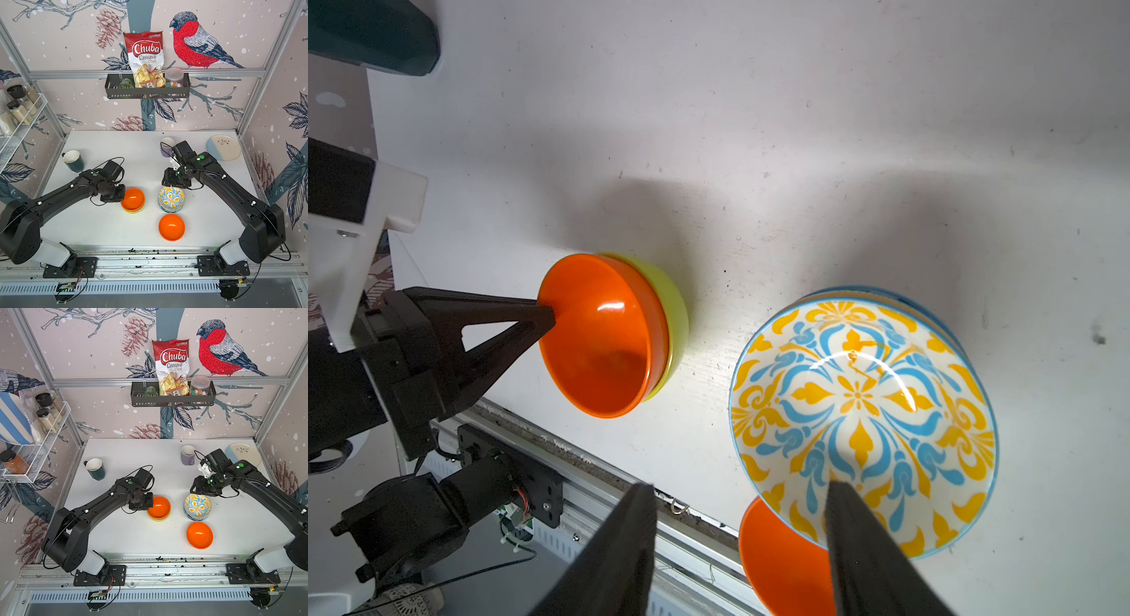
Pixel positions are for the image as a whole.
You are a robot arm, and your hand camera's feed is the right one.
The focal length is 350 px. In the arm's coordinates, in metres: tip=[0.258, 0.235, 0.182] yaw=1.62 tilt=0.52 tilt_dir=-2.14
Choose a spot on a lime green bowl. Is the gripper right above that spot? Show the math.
Lime green bowl: pixel (675, 304)
Spot straight below the gripper: (828, 362)
Error right in the image ≈ -0.116 m
Error up in the image ≈ 0.020 m
Image right, in the arm's axes = (cos(yaw), sin(yaw)) = (cos(1.62), sin(1.62)) = (-0.049, 0.999)
Image up, in the arm's axes = (-sin(yaw), cos(yaw)) = (-0.999, -0.049)
Move = error right × image right + error up × image up = -0.116 × (-0.049, 0.999) + 0.020 × (-0.999, -0.049) = (-0.014, -0.117) m
Goal = tip + move = (0.258, 0.235) + (-0.014, -0.117) = (0.244, 0.118) m
Length of the move = √((-0.014)² + (-0.117)²) = 0.118 m
Lined up (within 0.02 m)? 0.118 ≥ 0.02, so no
